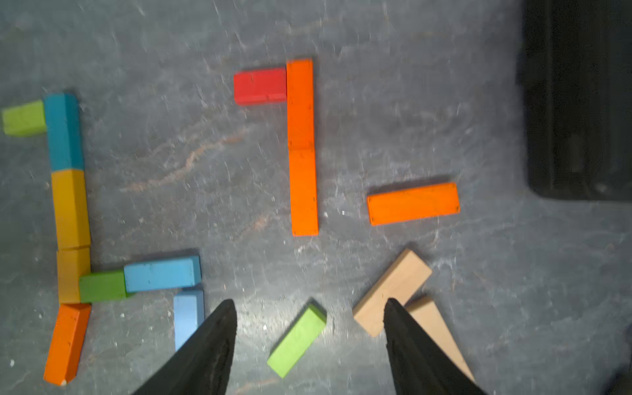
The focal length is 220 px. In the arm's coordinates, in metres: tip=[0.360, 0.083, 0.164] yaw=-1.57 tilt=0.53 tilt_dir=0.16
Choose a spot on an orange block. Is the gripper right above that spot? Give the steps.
Orange block: pixel (415, 203)
Spot straight below the gripper: (324, 248)
Offset right in the picture ≈ 0.095 m
Offset up in the picture ≈ 0.048 m
Picture right, in the arm's axes = (cos(yaw), sin(yaw)) = (cos(-1.57), sin(-1.57)) = (0.001, -1.000)
Picture up, in the arm's axes = (-sin(yaw), cos(yaw)) = (1.000, 0.001)
Move = offset right × picture right + offset up × picture up = 0.095 × (0.001, -1.000) + 0.048 × (1.000, 0.001) = (0.048, -0.095) m
New position = tip + move = (0.360, 0.083) + (0.048, -0.095) = (0.408, -0.012) m
Length of the move = √(0.048² + (-0.095)²) = 0.106 m
Lined up (within 0.02 m)? 0.106 ≥ 0.02, so no
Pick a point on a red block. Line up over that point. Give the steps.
Red block: pixel (260, 85)
Spot straight below the gripper: (324, 248)
Offset right in the picture ≈ -0.074 m
Offset up in the picture ≈ 0.172 m
Picture right, in the arm's axes = (cos(yaw), sin(yaw)) = (cos(-1.57), sin(-1.57)) = (0.001, -1.000)
Picture up, in the arm's axes = (-sin(yaw), cos(yaw)) = (1.000, 0.001)
Move = offset right × picture right + offset up × picture up = -0.074 × (0.001, -1.000) + 0.172 × (1.000, 0.001) = (0.172, 0.074) m
New position = tip + move = (0.360, 0.083) + (0.172, 0.074) = (0.532, 0.157) m
Length of the move = √(0.172² + 0.074²) = 0.187 m
Already lined up (within 0.02 m)? 0.187 ≥ 0.02, so no
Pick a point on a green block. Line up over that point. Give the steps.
Green block: pixel (310, 324)
Spot straight below the gripper: (324, 248)
Offset right in the picture ≈ -0.015 m
Offset up in the picture ≈ -0.075 m
Picture right, in the arm's axes = (cos(yaw), sin(yaw)) = (cos(-1.57), sin(-1.57)) = (0.001, -1.000)
Picture up, in the arm's axes = (-sin(yaw), cos(yaw)) = (1.000, 0.001)
Move = offset right × picture right + offset up × picture up = -0.015 × (0.001, -1.000) + (-0.075) × (1.000, 0.001) = (-0.075, 0.015) m
New position = tip + move = (0.360, 0.083) + (-0.075, 0.015) = (0.285, 0.098) m
Length of the move = √((-0.075)² + 0.015²) = 0.076 m
Already lined up (within 0.02 m)? 0.076 ≥ 0.02, so no
